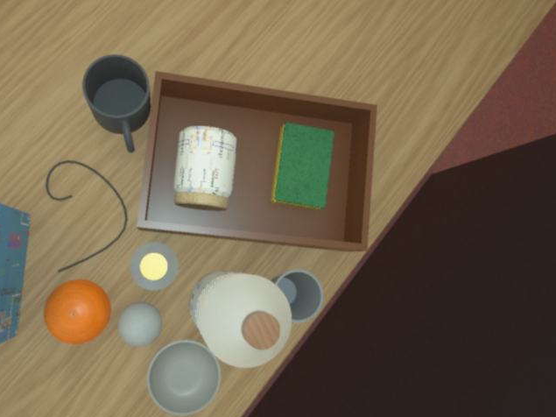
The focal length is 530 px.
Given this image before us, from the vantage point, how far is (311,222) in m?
0.77

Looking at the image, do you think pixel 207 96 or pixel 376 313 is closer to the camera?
pixel 207 96

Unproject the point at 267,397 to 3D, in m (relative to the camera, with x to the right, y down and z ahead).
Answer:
(-0.031, 0.560, 1.579)

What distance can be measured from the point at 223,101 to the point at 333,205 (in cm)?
21.7

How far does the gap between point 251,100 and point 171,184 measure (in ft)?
0.53

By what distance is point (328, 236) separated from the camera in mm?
773

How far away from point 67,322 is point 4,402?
0.15 m

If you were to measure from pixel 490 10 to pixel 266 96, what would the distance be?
16.99 inches

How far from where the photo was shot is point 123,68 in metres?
0.69

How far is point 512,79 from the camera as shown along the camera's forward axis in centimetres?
191.2

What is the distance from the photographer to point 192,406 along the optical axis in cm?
69.7

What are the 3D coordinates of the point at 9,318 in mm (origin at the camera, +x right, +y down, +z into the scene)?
(-323, 132, 627)

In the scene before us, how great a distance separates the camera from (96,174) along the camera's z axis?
71.4 cm

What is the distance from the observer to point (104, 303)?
0.65 m

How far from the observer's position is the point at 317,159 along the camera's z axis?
29.54 inches

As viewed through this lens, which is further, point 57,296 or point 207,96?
point 207,96

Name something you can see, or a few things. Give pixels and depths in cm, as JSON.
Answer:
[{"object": "bowl", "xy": [184, 378], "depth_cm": 70.9}, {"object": "sponge", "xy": [302, 166], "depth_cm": 74.5}, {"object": "bottle", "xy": [154, 266], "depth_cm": 59.1}]

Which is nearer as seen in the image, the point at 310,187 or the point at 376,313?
the point at 310,187
